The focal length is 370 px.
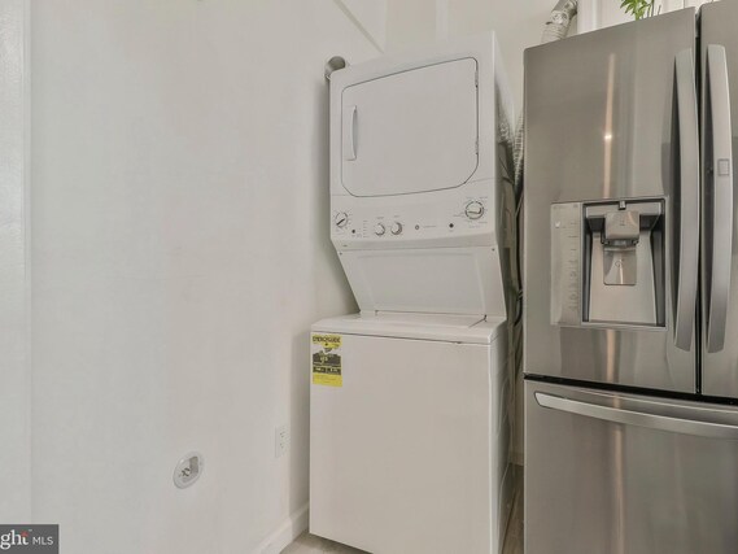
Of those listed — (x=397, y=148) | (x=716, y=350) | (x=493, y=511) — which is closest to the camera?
(x=716, y=350)

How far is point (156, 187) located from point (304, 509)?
131 cm

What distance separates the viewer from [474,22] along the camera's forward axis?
210 centimetres

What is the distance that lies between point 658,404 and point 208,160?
4.60 ft

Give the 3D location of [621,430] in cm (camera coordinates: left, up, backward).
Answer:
(-68, -41, -98)

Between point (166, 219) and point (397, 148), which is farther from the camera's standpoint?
point (397, 148)

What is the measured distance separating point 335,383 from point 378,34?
1.96 metres

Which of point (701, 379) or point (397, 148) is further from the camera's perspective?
point (397, 148)

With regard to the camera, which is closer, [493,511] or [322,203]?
[493,511]

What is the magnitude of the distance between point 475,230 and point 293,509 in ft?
4.19

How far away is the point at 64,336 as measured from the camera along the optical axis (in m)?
0.82

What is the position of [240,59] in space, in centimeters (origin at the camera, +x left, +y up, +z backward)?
(41, 70, -122)

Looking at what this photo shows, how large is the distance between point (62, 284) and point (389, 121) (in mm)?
1142

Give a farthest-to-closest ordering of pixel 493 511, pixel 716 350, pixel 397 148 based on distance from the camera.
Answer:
pixel 397 148, pixel 493 511, pixel 716 350

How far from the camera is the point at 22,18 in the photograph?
2.30 feet

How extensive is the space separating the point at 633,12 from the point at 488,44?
735 mm

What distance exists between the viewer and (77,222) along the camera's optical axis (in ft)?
2.75

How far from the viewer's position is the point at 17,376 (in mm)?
704

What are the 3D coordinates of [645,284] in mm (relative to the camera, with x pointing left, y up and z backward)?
(-752, -21, -980)

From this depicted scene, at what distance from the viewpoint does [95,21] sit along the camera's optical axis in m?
0.86

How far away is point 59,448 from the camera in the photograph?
81 cm

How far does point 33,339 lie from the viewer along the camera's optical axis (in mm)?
768

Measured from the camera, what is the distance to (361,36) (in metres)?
1.97
